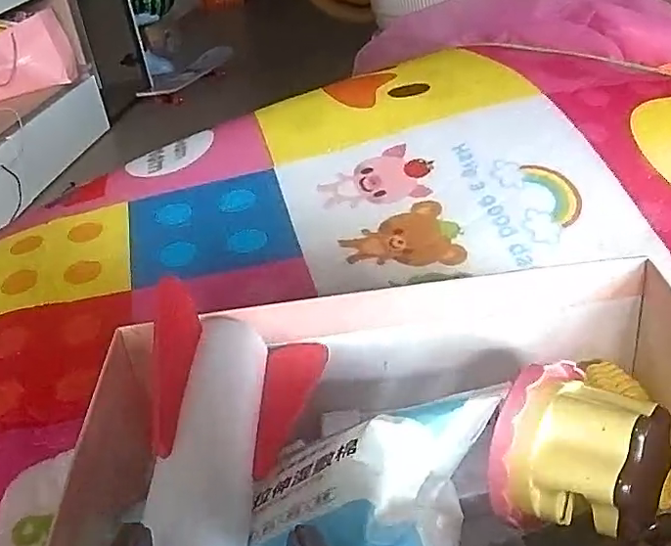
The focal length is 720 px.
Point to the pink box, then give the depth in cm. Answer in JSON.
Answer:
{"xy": [404, 299], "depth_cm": 24.6}

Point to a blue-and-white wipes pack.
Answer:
(364, 482)

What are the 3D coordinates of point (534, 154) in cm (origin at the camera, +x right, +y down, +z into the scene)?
(12.7, -7.7, 44.9)

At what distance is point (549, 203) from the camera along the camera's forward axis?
42.0cm

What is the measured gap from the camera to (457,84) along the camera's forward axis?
52.6 centimetres

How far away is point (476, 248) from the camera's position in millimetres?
406

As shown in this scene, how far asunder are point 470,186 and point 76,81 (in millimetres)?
2072

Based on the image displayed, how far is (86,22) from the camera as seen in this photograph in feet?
7.78

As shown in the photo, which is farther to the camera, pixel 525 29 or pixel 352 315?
pixel 525 29

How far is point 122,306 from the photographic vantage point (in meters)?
0.39

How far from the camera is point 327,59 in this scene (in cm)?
275.9

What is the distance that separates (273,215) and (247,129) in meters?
0.11

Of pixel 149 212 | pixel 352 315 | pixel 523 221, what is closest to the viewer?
pixel 352 315

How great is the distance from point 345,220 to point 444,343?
192 millimetres

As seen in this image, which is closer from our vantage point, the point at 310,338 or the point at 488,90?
the point at 310,338

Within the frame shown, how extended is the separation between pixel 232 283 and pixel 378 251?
8.3 centimetres

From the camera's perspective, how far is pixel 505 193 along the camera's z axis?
0.43 m

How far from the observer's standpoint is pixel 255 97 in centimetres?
244.9

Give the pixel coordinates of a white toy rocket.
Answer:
(198, 453)

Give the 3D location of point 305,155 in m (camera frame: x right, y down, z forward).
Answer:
(-0.019, -0.080, 0.490)
